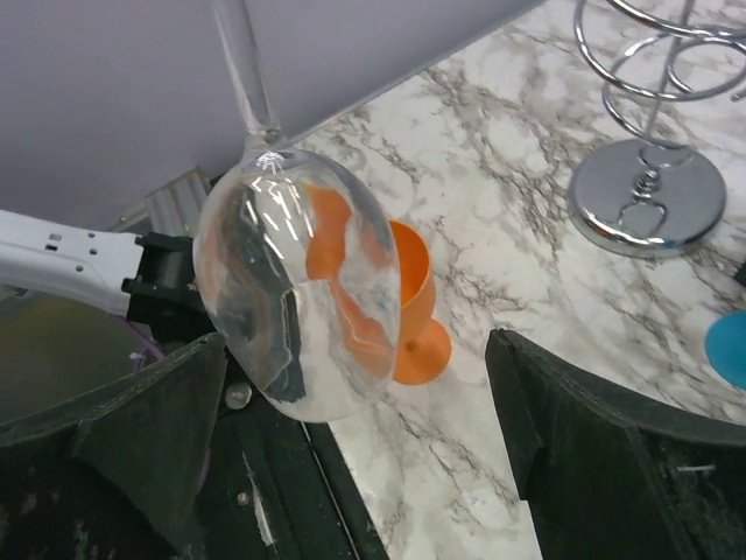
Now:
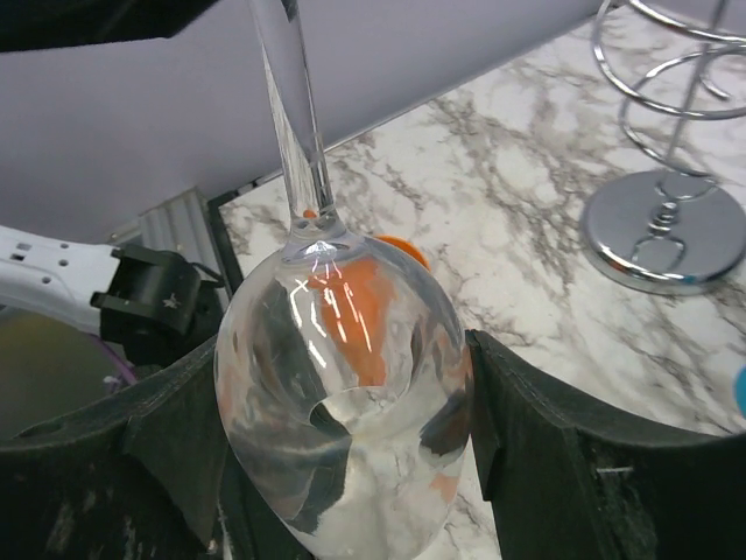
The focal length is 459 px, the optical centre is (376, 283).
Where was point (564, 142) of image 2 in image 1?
[554, 111]
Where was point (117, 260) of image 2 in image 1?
[141, 248]
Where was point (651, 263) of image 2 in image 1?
[634, 227]
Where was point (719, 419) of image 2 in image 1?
[690, 369]
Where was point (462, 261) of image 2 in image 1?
[457, 232]
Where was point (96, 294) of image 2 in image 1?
[126, 280]
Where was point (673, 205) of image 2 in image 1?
[654, 174]
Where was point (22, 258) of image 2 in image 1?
[55, 248]
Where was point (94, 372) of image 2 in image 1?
[124, 349]
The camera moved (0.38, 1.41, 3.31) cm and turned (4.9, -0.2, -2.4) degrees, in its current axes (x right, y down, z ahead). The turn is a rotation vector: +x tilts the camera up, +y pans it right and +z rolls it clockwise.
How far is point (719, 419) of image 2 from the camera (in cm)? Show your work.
Same point in image 1: (690, 369)
Lens distortion: small
With the camera's turn undone = (690, 369) rotated by (-4.9, 0.2, 2.4) degrees = (694, 424)
Parallax in x = 694 - 719 = -25 px
Pixels from centre = 694 - 376 = 318 px
Depth = (focal length * move right - pixels from centre * move ahead) / parallax = (459 * 0.38 - 318 * 3.31) / (-25) = (174.42 - 1052.58) / (-25) = -878.16 / (-25) = 35.1 cm
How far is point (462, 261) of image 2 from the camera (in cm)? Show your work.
Same point in image 1: (457, 232)
Lens distortion: small
With the camera's turn undone = (457, 232) rotated by (-4.9, 0.2, 2.4) degrees = (459, 275)
Parallax in y = 275 - 261 = 14 px
Pixels from centre = 275 - 283 = -8 px
Depth = (focal length * move down - pixels from centre * move ahead) / parallax = (459 * 1.41 - (-8) * 3.31) / 14 = (647.19 - (-26.48)) / 14 = 673.67 / 14 = 48.1 cm
